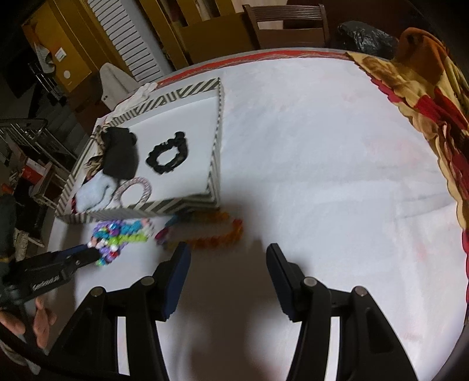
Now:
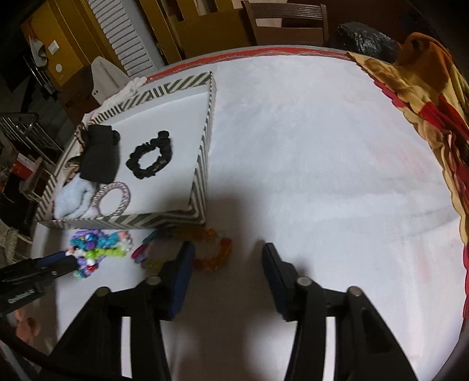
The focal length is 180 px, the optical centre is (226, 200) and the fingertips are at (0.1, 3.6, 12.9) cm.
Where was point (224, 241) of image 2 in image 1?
[237, 221]
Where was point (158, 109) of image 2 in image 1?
[171, 112]
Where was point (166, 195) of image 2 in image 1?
[185, 186]
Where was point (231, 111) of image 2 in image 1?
[238, 113]
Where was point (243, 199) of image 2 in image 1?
[250, 188]
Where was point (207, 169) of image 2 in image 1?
[220, 163]
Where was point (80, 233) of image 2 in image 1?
[102, 224]
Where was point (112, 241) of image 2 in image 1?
[135, 227]
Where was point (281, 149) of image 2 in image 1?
[284, 145]
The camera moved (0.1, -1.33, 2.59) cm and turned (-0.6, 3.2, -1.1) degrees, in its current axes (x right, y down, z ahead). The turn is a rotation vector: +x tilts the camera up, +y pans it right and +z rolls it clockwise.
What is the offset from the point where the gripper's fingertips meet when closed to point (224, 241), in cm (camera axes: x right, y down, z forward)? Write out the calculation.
Same point in image 1: (237, 221)
Lens distortion: small
Corrected for the turn = (237, 221) rotated by (0.6, -3.2, 1.1) degrees = (227, 219)
Shift in y = 219 - 241 = -22 px
Pixels from centre = 219 - 200 = 19 px
Depth = (focal length * move down - pixels from centre * move ahead) / shift = (180 * (-1.33) - 19 * 2.59) / (-22) = (-239.4 - 49.21) / (-22) = -288.61 / (-22) = 13.1 cm
Right of the camera = (x - centre x) * depth / focal length = (224 - 226) * 13.1 / 180 = -0.1 cm
Down from the camera = (y - centre y) * depth / focal length = (241 - 200) * 13.1 / 180 = 3.0 cm
From the fingertips = (right, down, depth) - fingertips = (-0.1, 3.0, 13.1) - (0.1, 3.6, 12.9) = (-0.2, -0.6, 0.2) cm
Would the fingertips close on that exact spot? yes
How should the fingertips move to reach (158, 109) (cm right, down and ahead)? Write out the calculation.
Same point in image 1: (171, 112)
Lens distortion: too large to triangulate
Depth: about 25.8 cm
Right of the camera: about -11.4 cm
Down from the camera: about -15.3 cm
From the fingertips = (right, down, depth) - fingertips = (-11.4, -15.3, 25.8) - (0.1, 3.6, 12.9) = (-11.5, -18.9, 12.9) cm
Would the fingertips close on that exact spot? no
